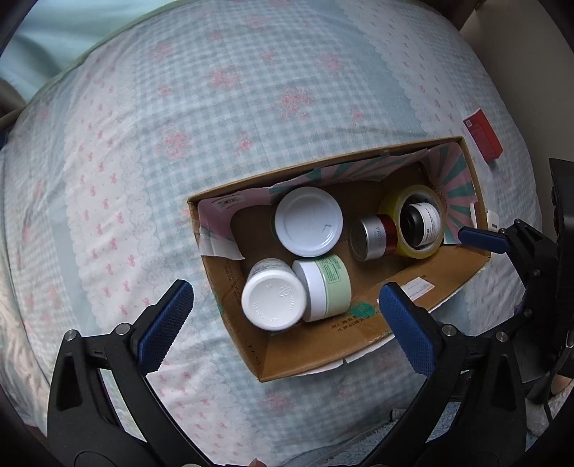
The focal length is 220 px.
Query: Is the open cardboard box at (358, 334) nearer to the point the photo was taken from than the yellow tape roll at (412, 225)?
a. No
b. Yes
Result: b
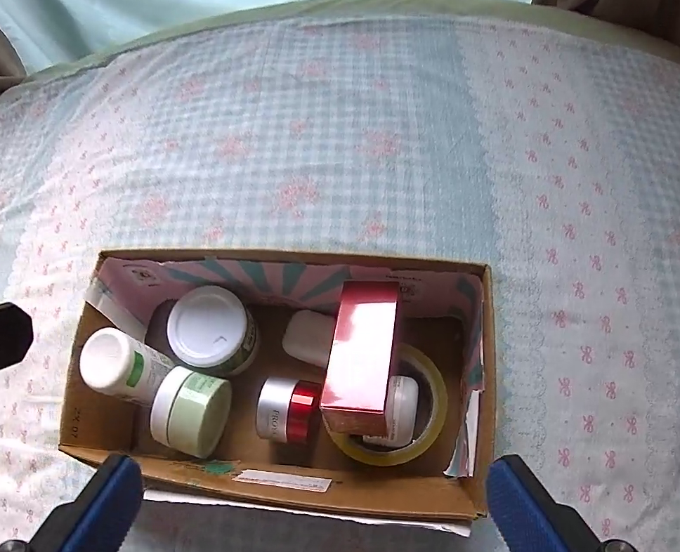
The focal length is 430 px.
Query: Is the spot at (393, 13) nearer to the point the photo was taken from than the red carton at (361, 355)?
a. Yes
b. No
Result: b
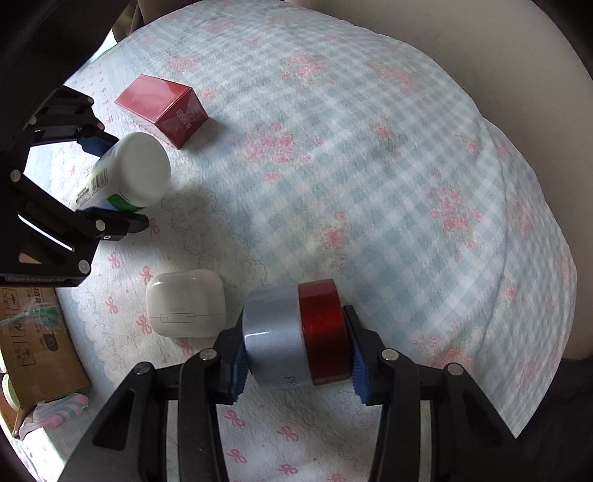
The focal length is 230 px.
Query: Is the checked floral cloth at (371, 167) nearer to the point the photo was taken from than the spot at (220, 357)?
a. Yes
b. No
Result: b
